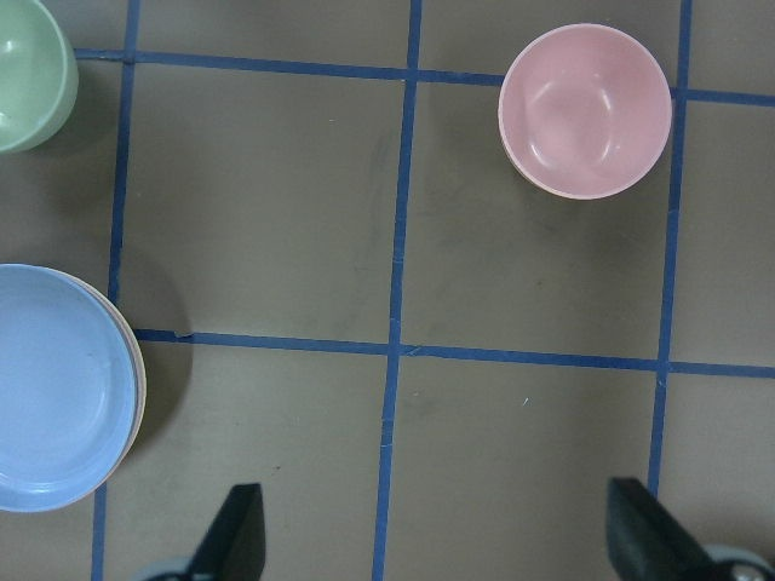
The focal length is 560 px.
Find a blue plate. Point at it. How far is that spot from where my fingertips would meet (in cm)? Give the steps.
Where the fingertips would meet: at (431, 494), depth ≈ 16.0 cm
Blue plate: at (68, 374), depth ≈ 47.6 cm
Ahead = object depth - fingertip depth = 47.6 - 16.0 = 31.6 cm
Right of the fingertips ≈ -28.4 cm
Down from the fingertips ≈ 1.2 cm
Total distance = sqrt(ahead^2 + right^2 + down^2) = sqrt(31.6^2 + (-28.4)^2 + 1.2^2) = 42.5 cm
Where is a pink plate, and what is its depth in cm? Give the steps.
Pixel: (585, 109)
Opposite edges: (585, 24), (585, 199)
Span in pixels = 199 - 24 = 175 px
Actual span ≈ 13.7 cm
Distance from the camera = focal length * actual span / span in pixels = 560 * 13.7 / 175 = 43.8 cm
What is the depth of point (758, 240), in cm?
49.3
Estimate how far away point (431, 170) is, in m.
0.487
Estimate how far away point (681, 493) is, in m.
0.497
